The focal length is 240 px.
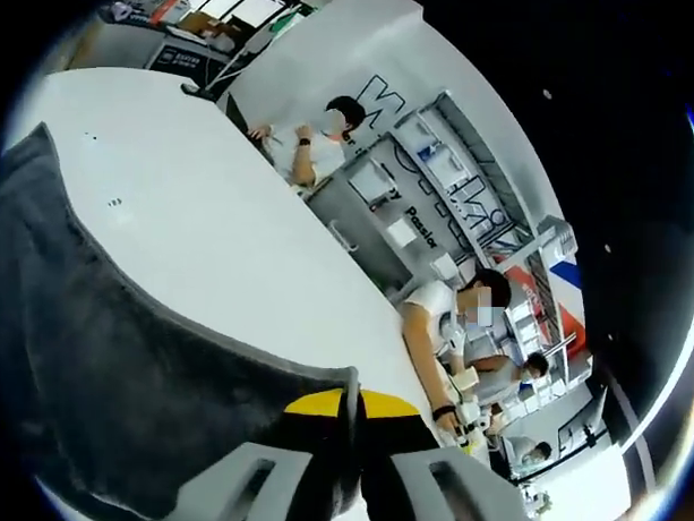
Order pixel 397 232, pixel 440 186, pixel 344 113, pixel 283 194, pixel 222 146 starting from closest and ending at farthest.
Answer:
pixel 222 146
pixel 283 194
pixel 344 113
pixel 440 186
pixel 397 232

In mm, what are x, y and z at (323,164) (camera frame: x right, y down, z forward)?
(-155, -621, 1453)

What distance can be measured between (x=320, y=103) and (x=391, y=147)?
0.91 metres

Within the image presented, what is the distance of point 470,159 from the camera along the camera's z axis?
2239mm

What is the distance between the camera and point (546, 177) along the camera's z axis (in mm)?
2156

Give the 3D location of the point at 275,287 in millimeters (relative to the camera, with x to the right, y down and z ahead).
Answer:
(-140, 51, 453)

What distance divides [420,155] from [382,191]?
475 millimetres

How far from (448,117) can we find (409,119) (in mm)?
573

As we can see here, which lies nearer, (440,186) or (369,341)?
(369,341)

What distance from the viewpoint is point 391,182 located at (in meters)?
1.93

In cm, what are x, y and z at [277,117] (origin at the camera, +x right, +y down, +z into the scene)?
(-76.4, -159.6, 221.8)

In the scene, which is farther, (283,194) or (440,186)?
(440,186)

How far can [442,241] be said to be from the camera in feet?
9.11

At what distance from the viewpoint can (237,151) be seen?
0.64 meters

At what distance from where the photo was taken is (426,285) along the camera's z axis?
1.08 m

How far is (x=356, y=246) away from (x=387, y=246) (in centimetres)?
34.6

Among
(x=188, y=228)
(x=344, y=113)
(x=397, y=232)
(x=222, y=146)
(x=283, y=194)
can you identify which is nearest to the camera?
(x=188, y=228)

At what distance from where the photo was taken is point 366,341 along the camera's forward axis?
0.59 m

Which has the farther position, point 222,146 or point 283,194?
point 283,194

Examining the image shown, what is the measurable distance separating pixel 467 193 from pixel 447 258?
3.160ft

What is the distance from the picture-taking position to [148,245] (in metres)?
0.27

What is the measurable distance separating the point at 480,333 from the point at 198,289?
2789 millimetres

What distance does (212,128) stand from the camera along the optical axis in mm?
588
